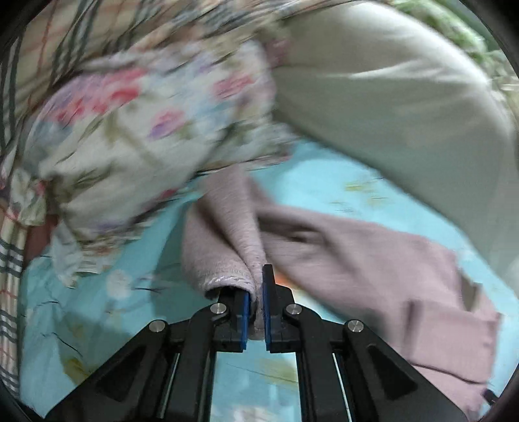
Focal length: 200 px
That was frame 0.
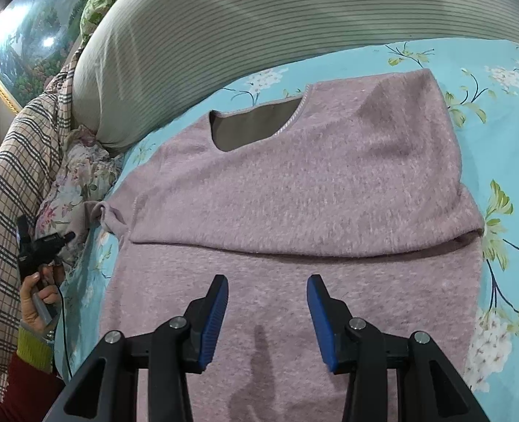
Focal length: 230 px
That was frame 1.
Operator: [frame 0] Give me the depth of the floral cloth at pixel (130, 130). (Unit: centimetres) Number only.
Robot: 13.5
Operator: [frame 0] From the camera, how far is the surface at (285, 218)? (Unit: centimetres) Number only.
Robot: 20.1
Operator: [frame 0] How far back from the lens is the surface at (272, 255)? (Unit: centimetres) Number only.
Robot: 20.3
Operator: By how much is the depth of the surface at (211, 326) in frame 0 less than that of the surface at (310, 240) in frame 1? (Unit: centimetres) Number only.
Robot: 11.0
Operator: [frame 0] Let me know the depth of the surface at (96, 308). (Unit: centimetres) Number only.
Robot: 13.4
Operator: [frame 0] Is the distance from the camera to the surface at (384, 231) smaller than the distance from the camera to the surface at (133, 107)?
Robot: No.
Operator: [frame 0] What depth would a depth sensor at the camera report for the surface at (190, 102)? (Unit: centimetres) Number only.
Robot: 17.3
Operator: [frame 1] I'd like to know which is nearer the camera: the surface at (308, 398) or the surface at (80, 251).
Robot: surface at (308, 398)
